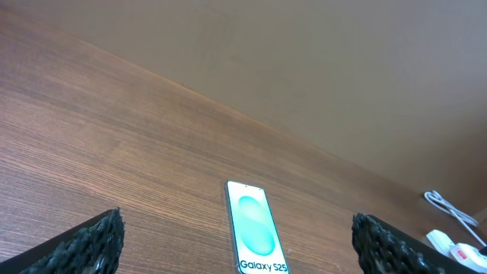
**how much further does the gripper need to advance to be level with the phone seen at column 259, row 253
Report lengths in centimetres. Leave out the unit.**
14

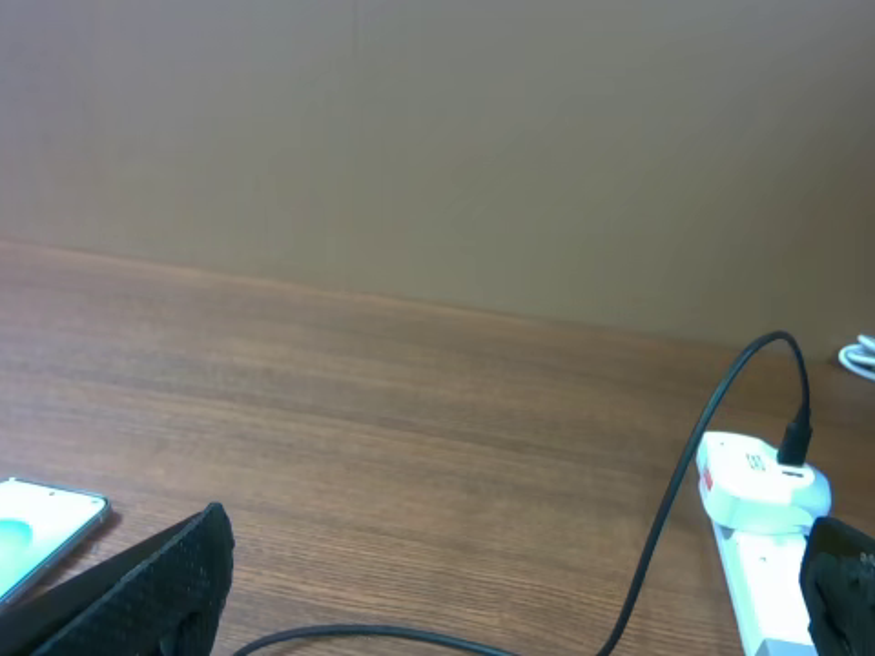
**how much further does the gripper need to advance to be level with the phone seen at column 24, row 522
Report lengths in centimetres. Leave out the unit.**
16

